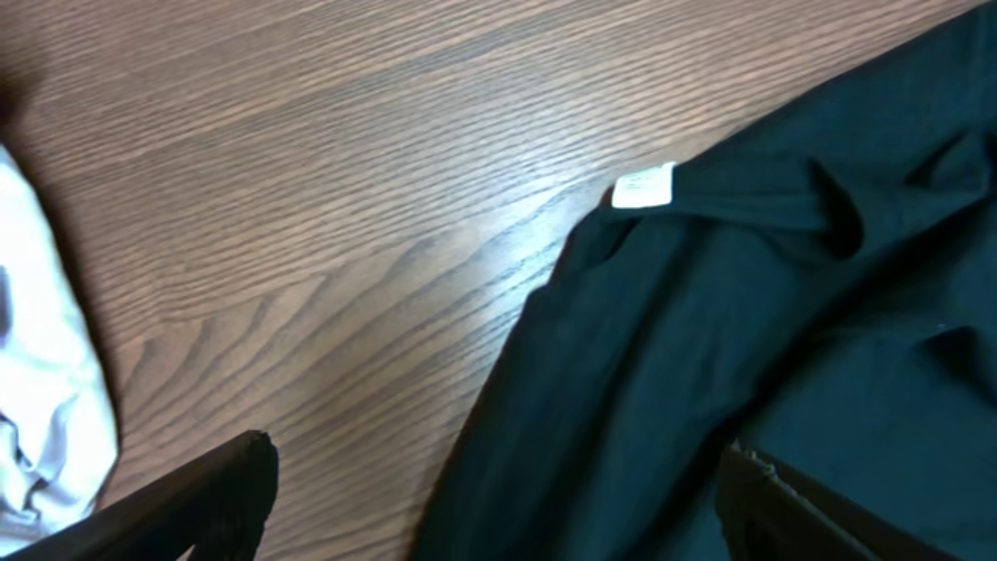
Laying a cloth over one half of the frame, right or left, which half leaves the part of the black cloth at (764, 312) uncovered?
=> Left.
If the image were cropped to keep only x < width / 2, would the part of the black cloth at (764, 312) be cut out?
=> Yes.
